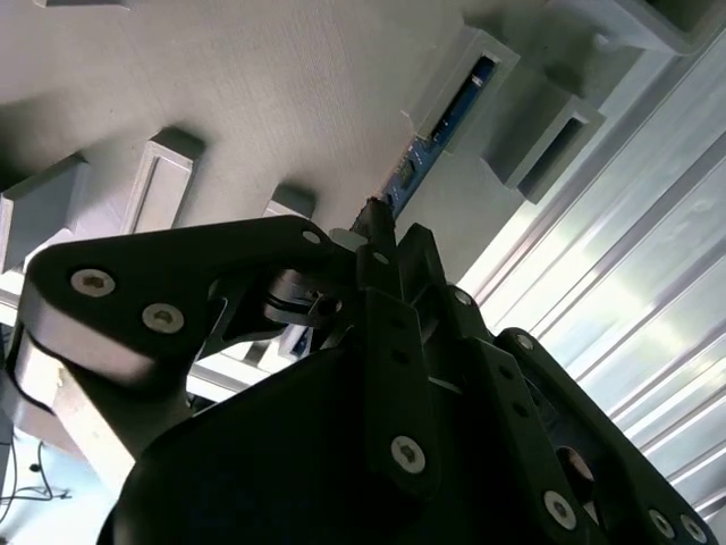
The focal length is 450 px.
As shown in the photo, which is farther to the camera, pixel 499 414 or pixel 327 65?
pixel 327 65

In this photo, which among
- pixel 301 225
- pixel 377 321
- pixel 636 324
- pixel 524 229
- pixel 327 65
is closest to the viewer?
pixel 377 321

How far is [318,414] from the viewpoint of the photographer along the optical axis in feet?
0.243

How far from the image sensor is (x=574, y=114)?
141mm

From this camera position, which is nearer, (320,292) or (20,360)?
(20,360)

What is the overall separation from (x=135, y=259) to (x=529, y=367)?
9.4cm

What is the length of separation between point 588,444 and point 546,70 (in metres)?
0.123

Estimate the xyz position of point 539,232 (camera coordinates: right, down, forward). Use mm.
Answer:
(78, -16, 196)

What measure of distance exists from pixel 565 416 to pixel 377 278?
5.5cm

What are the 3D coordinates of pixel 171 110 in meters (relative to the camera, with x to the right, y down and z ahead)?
(-0.069, -0.058, 0.163)

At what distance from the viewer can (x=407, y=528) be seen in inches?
2.46

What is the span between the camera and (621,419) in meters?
0.261

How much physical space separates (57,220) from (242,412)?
150 millimetres

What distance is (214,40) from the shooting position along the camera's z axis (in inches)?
5.94

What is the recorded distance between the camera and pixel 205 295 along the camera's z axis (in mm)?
82

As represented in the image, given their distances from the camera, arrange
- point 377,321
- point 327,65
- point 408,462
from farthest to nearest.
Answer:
1. point 327,65
2. point 377,321
3. point 408,462

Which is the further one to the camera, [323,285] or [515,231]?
[515,231]

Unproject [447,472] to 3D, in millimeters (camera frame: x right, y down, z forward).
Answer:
(14, 34, 74)

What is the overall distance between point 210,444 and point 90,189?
0.158 meters

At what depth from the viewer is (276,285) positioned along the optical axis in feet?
0.350

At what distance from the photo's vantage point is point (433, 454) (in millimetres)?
69

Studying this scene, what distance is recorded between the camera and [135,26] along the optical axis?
0.487 ft

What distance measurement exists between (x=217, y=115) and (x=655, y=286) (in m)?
0.208
